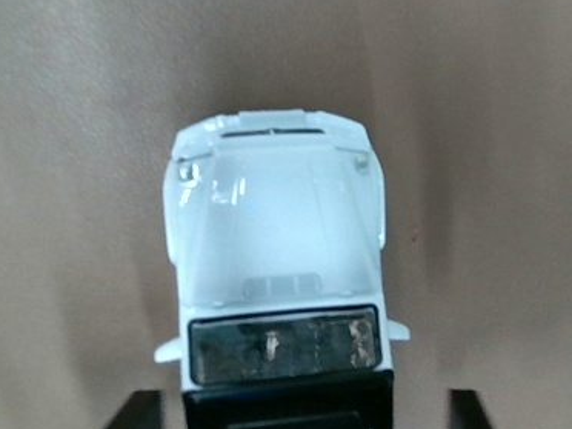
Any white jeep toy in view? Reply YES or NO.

YES

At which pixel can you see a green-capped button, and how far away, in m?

I can't spot any green-capped button.

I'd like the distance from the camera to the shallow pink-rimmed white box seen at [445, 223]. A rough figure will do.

I can't tell, because I don't see any shallow pink-rimmed white box.

